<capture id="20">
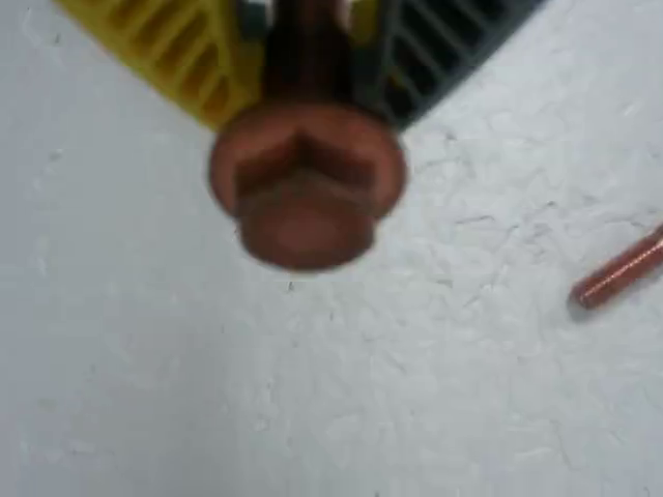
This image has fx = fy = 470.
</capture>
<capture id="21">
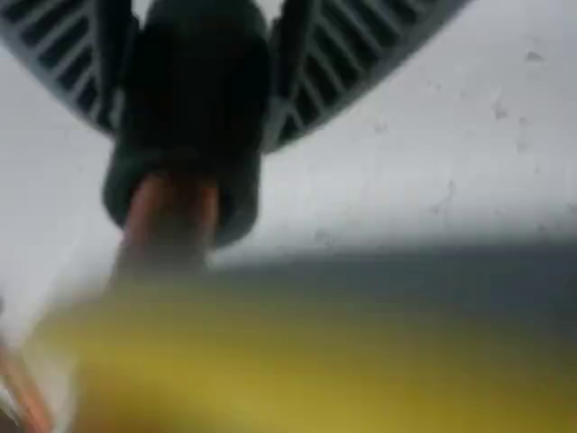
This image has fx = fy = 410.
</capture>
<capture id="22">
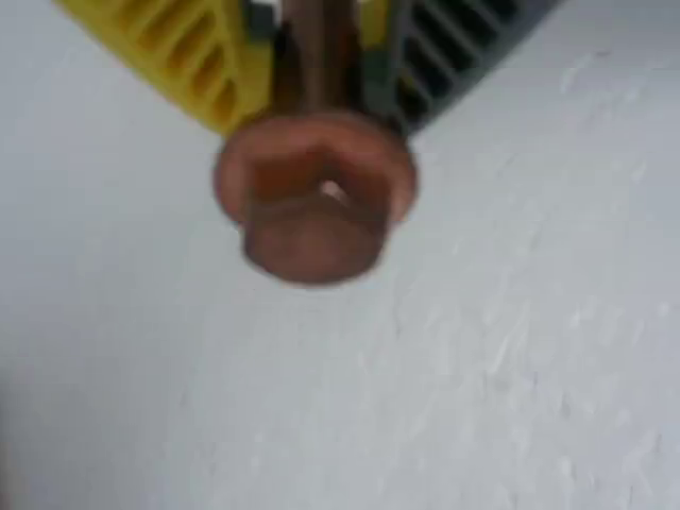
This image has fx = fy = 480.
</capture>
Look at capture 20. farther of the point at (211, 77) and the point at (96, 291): point at (96, 291)
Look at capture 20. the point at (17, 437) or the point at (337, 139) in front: point at (337, 139)
